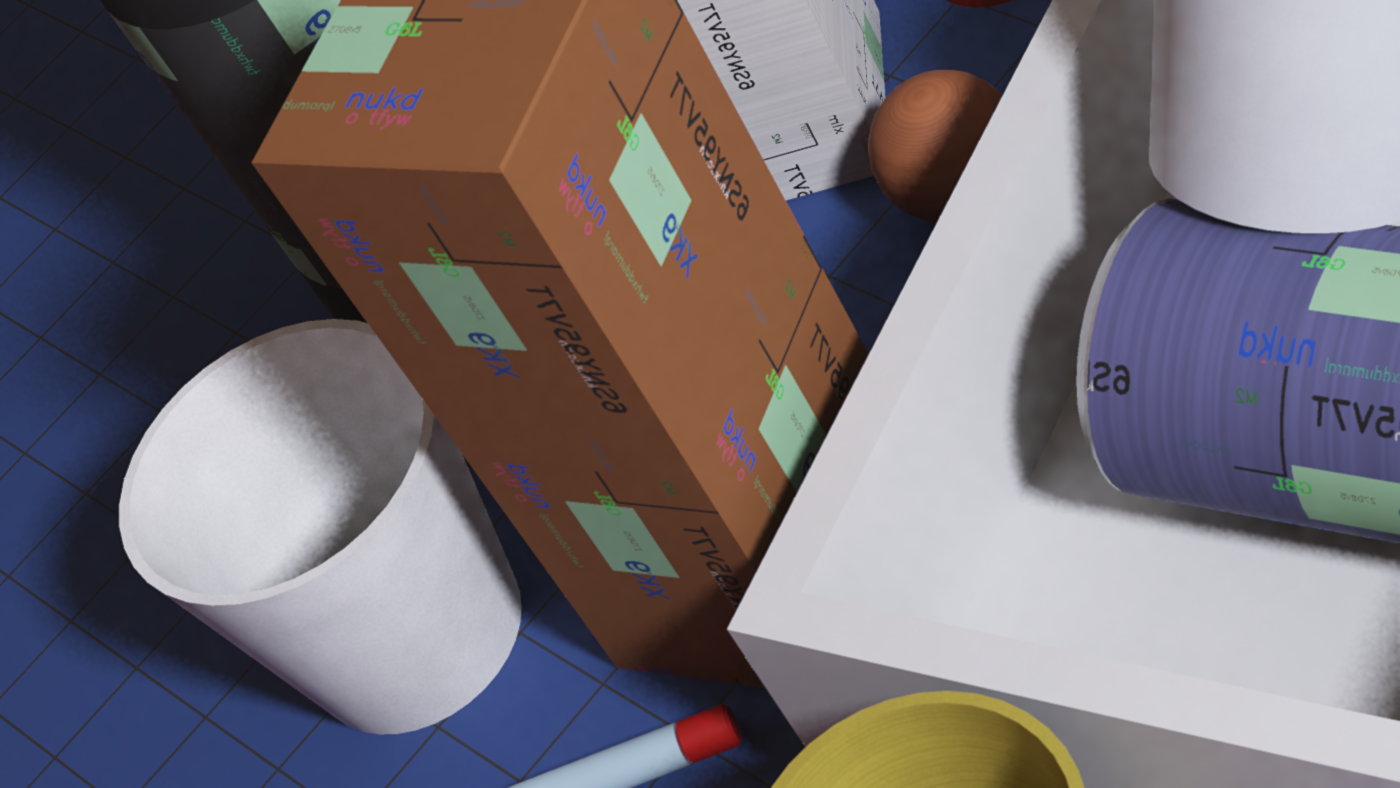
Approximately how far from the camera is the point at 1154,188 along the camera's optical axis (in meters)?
0.841

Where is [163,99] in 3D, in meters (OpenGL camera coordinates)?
(-0.182, 0.100, -1.047)

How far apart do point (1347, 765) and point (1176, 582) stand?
13.7cm

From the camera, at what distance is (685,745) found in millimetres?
785

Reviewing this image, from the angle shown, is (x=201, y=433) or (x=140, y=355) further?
(x=140, y=355)

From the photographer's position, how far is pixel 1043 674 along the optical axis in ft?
2.220

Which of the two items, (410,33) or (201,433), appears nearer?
(410,33)

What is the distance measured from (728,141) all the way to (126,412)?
0.307 metres

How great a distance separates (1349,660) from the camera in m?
0.735

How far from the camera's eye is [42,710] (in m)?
0.892

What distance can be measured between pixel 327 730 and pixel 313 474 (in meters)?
0.070

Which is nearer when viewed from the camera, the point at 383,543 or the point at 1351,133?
the point at 1351,133

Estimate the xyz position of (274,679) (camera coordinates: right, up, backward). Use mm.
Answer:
(-119, -80, -866)

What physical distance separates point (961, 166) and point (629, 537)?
0.519ft

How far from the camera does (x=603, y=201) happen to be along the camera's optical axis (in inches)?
26.58

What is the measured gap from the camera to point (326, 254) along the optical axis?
69.4cm

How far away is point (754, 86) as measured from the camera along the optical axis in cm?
86.9

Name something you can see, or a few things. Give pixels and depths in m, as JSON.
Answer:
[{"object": "ball", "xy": [929, 138], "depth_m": 0.843}]
